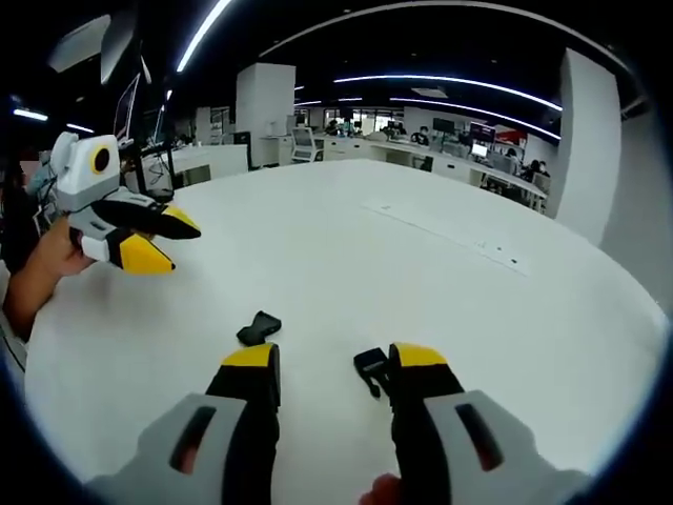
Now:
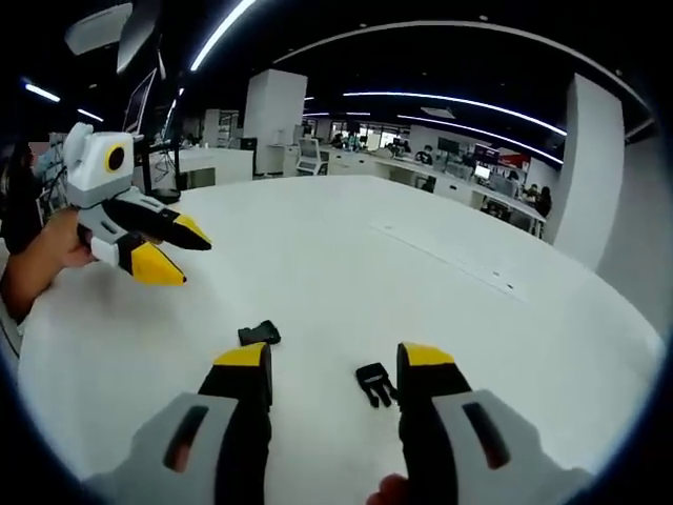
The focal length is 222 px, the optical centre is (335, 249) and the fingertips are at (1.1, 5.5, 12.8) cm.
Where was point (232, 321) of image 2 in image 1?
[229, 311]
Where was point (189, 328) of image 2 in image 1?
[187, 322]
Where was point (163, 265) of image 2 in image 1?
[151, 254]
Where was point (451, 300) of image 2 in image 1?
[453, 278]
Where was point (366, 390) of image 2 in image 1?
[365, 379]
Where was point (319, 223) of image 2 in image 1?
[313, 208]
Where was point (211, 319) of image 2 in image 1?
[207, 310]
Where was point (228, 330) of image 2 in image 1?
[225, 321]
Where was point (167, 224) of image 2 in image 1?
[156, 216]
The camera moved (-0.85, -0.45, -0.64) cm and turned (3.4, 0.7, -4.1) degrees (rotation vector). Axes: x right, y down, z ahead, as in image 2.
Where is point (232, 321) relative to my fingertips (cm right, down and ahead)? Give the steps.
Same point in image 1: (229, 311)
Lens distortion: too large to triangulate
Depth ≈ 16.2 cm
Right of the camera ≈ -8.5 cm
Down from the camera ≈ 5.9 cm
From the fingertips = (right, down, depth) - fingertips = (-8.5, 5.9, 16.2) - (1.1, 5.5, 12.8) = (-9.6, 0.4, 3.4) cm
Is that point where the fingertips would close? no
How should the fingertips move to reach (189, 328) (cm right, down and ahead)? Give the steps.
Same point in image 1: (187, 322)
Lens distortion: too large to triangulate
Depth ≈ 14.4 cm
Right of the camera ≈ -11.9 cm
Down from the camera ≈ 6.5 cm
From the fingertips = (right, down, depth) - fingertips = (-11.9, 6.5, 14.4) - (1.1, 5.5, 12.8) = (-13.0, 1.0, 1.6) cm
Is that point where the fingertips would close? no
